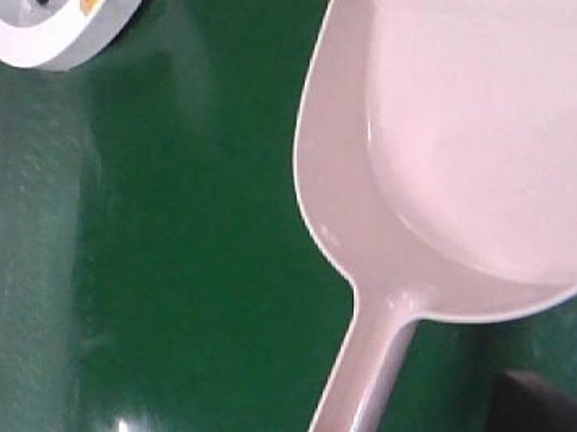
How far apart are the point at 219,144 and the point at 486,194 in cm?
24.1

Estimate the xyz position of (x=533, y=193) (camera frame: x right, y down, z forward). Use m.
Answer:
(0.116, -0.011, 0.392)

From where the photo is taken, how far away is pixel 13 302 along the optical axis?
0.91 metres

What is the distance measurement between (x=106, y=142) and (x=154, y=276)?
0.471 feet

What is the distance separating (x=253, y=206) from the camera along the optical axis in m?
0.57

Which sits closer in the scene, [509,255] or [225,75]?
[509,255]

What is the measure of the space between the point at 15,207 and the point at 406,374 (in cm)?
60.1

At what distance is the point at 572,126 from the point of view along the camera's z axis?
1.238 feet

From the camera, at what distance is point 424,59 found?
17.40 inches

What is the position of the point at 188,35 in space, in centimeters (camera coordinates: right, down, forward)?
(-7.9, -14.1, 62.7)

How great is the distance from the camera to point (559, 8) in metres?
0.38

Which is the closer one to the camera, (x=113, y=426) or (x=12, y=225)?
(x=113, y=426)

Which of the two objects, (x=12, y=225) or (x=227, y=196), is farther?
(x=12, y=225)

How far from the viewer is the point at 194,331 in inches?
24.51

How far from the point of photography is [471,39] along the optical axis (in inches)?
16.49

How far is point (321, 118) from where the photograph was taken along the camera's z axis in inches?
18.03

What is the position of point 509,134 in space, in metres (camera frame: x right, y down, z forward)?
(0.107, -0.040, 0.403)

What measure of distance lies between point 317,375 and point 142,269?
22.9 cm

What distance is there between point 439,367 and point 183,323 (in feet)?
0.84

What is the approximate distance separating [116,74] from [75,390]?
31.4 cm

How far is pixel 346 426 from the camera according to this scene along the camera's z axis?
0.38 m

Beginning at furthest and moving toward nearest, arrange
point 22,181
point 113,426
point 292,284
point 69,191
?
point 22,181, point 69,191, point 113,426, point 292,284

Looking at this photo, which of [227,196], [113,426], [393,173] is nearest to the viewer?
[393,173]
